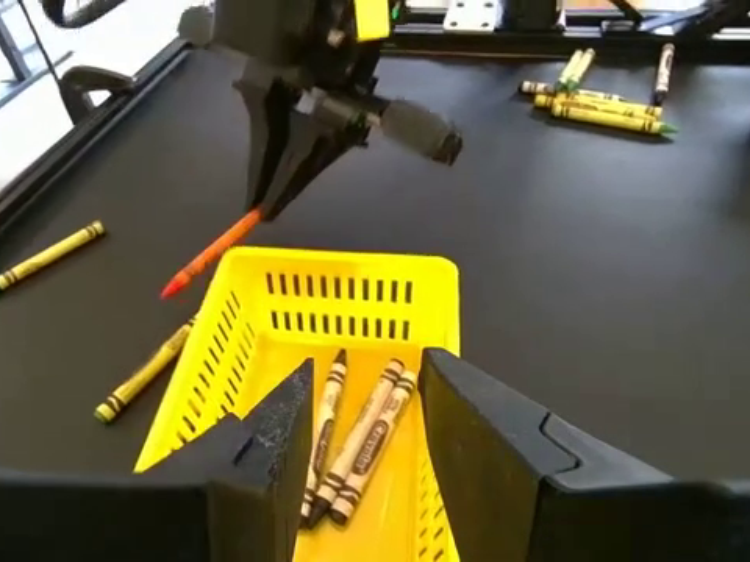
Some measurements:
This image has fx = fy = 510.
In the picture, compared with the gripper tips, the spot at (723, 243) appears higher.
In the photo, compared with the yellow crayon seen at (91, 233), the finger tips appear lower.
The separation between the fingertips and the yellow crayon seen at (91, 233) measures 30.5 cm.
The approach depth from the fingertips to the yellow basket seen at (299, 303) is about 14.9 cm.
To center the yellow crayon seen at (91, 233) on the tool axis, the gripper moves 16.6 cm to the left and 3.2 cm down.
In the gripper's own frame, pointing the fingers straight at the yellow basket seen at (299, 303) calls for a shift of 1.6 cm to the left and 4.4 cm down.
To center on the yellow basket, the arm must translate left.
